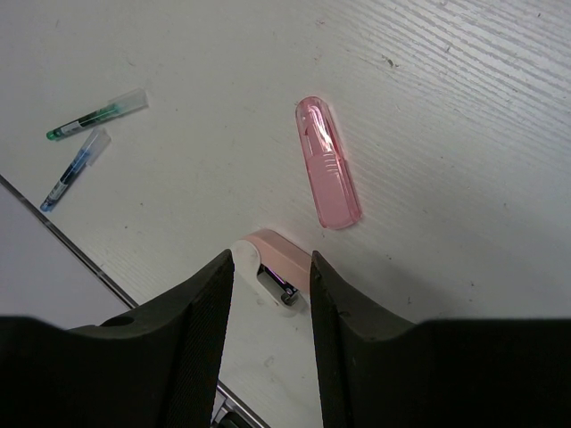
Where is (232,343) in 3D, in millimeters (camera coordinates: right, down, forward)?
(-46, 108, 303)

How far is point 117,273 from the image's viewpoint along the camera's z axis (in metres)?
0.357

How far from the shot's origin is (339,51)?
0.699ft

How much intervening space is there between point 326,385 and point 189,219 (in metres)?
0.228

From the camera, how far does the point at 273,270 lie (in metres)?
0.238

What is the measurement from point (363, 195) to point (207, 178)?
0.126m

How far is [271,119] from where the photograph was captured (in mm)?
243

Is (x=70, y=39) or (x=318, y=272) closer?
(x=318, y=272)

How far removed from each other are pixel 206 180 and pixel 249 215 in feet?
0.153

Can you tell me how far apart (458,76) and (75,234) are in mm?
385

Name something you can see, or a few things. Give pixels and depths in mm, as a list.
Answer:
- pink marker (328, 163): 219 mm
- pink-and-white block (285, 259): 234 mm

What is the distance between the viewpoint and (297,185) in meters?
0.244

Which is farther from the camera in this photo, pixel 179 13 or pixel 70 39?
pixel 70 39

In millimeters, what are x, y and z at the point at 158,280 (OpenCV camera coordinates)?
(-121, 58, 330)

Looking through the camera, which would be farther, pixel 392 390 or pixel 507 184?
pixel 507 184

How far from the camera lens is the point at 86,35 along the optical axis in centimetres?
30.9

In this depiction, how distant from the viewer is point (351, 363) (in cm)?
6.1

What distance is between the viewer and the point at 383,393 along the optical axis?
0.054m
